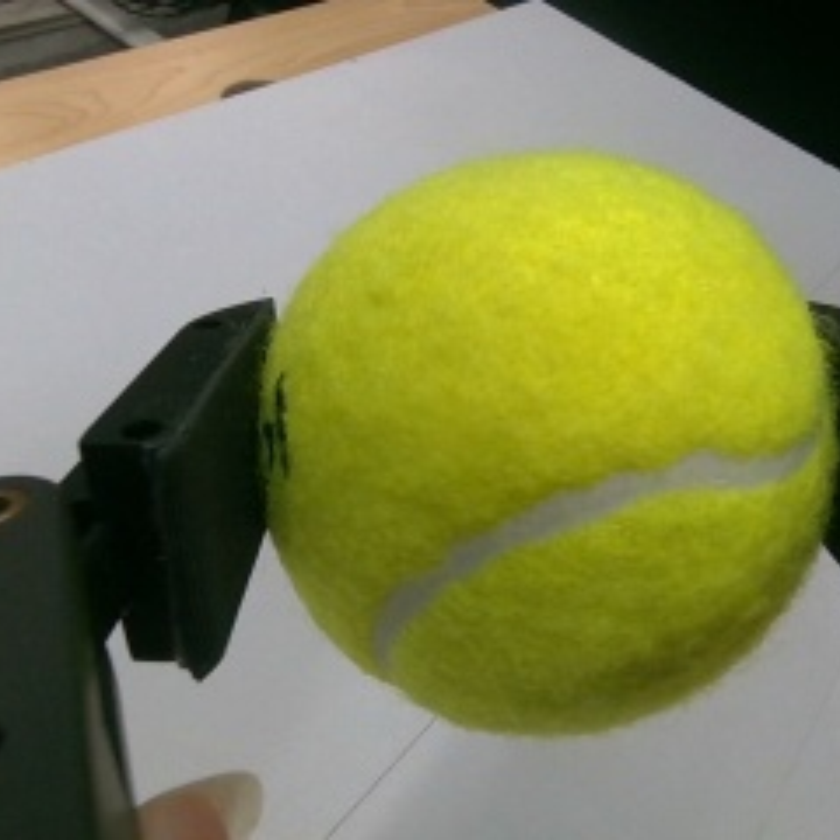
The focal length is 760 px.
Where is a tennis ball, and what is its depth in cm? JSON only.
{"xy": [547, 404], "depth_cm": 5.8}
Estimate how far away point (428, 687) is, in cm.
7.0
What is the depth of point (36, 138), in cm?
38.9
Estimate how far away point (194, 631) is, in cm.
7.7
